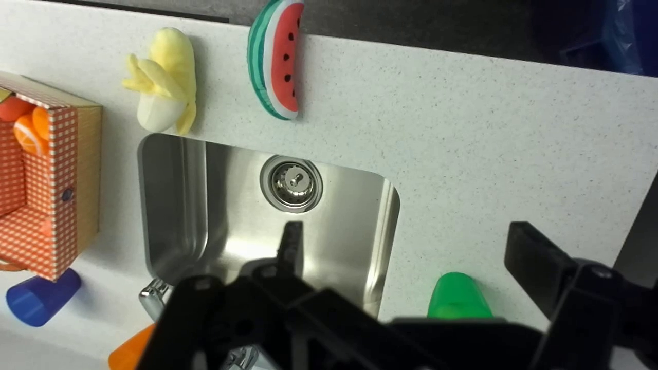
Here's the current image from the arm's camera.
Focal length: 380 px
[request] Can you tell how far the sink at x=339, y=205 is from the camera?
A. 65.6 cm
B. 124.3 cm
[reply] A
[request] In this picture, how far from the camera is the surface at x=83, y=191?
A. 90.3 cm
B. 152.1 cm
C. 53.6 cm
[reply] C
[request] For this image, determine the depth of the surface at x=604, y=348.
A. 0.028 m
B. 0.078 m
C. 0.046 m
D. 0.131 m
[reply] B
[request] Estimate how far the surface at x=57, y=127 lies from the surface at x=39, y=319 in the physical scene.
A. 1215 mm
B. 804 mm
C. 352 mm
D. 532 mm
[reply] C
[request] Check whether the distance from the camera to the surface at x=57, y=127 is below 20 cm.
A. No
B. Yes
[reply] A
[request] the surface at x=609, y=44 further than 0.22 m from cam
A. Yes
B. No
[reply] A
